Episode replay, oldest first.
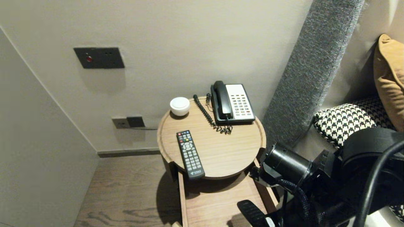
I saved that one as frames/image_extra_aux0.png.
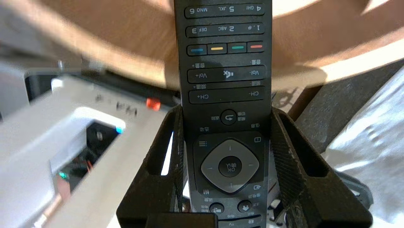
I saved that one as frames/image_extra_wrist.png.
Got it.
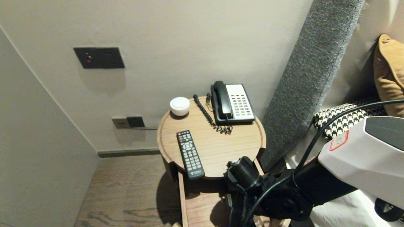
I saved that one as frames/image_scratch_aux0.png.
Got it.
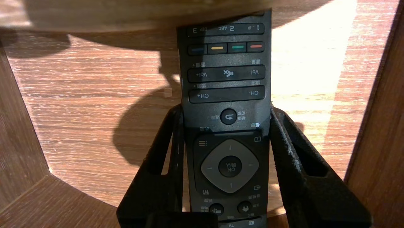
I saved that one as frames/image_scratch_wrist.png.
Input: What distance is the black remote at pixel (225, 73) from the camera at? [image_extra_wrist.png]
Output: I'd say 99 millimetres.
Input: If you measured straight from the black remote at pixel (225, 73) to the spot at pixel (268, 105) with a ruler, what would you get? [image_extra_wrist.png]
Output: Straight line: 27 millimetres.
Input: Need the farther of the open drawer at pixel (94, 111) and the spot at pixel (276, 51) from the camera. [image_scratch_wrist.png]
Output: I think the open drawer at pixel (94, 111).
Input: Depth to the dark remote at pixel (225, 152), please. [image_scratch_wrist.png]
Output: 84 millimetres or so.
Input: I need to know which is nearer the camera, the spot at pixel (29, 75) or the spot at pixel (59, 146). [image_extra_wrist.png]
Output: the spot at pixel (59, 146)
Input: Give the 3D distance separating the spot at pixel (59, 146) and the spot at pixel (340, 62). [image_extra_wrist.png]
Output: About 298 millimetres, straight-line.
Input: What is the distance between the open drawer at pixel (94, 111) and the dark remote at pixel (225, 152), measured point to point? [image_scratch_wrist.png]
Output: Approximately 115 millimetres.
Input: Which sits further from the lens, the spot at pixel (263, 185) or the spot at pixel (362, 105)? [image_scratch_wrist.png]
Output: That's the spot at pixel (362, 105).
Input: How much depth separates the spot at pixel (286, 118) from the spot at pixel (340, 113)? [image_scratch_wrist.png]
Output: Just about 49 millimetres.
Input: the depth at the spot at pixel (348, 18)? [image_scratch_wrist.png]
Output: Estimated at 112 millimetres.
